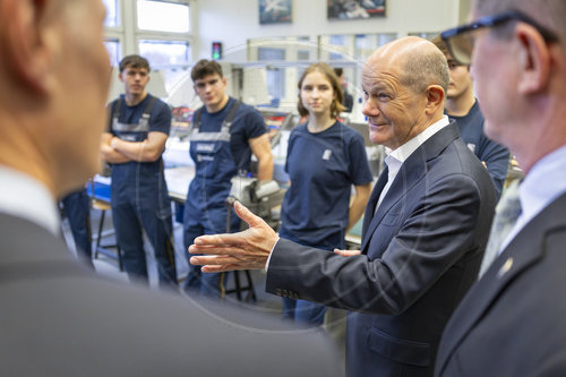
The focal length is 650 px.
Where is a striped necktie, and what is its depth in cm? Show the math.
Location: (502, 224)
Opposite edges: (480, 276), (519, 180)
Apparent size = sqrt((519 - 480)^2 + (276 - 180)^2) = 104 px
True size: about 21.2 cm
Depth = focal length * true size / apparent size = 650 * 21.2 / 104 = 132.5 cm
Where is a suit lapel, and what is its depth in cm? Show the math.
Location: (405, 179)
Opposite edges: (361, 250), (453, 122)
Apparent size = sqrt((453 - 361)^2 + (250 - 122)^2) = 158 px
True size: about 40.5 cm
Depth = focal length * true size / apparent size = 650 * 40.5 / 158 = 166.6 cm
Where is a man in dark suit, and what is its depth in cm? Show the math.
Location: (396, 225)
Opposite edges: (346, 368), (444, 58)
Apparent size = sqrt((444 - 346)^2 + (368 - 58)^2) = 325 px
True size: about 81.1 cm
Depth = focal length * true size / apparent size = 650 * 81.1 / 325 = 162.2 cm
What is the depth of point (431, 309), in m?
1.63
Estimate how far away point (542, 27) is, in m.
1.05
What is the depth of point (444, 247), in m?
1.54
